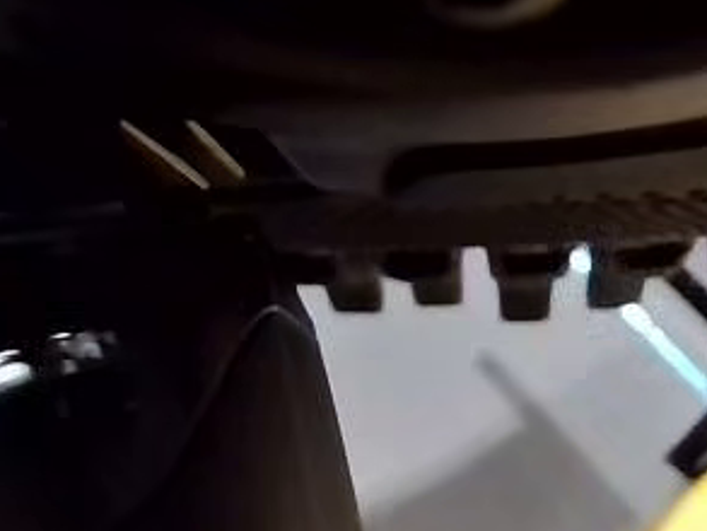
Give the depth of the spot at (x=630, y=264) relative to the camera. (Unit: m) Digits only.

0.094

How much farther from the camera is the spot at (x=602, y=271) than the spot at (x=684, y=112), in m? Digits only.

0.034

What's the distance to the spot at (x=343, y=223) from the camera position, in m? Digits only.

0.074

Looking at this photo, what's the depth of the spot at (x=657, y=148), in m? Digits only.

0.069

